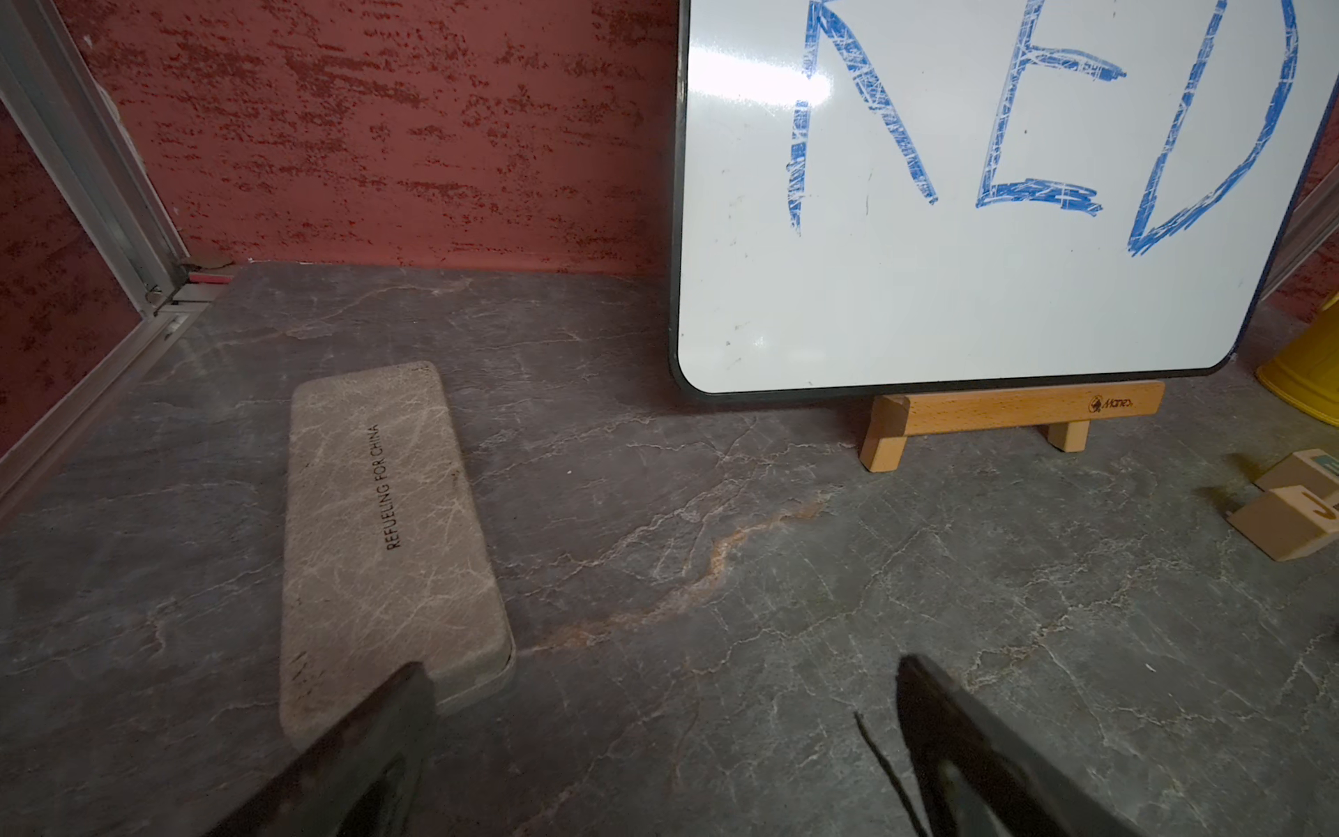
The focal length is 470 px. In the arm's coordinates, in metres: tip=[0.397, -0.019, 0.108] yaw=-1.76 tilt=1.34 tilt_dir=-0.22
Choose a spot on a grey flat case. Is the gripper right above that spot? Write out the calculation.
Grey flat case: at (383, 536)
Where the gripper would land: (628, 811)
Offset right in the picture: about -0.099 m
Offset up in the picture: about 0.069 m
Picture right, in the arm's axes = (cos(yaw), sin(yaw)) = (cos(-1.76), sin(-1.76)) = (-0.188, -0.982)
Picture up, in the arm's axes = (-sin(yaw), cos(yaw)) = (0.982, -0.188)
Move = offset right * picture right + offset up * picture up = -0.099 * (-0.188, -0.982) + 0.069 * (0.982, -0.188) = (0.086, 0.084) m
New position = tip + move = (0.397, -0.019) + (0.086, 0.084) = (0.483, 0.065) m
Distance to move = sqrt(0.086^2 + 0.084^2) = 0.120 m
Lined up (within 0.02 m)? 0.120 >= 0.02, so no
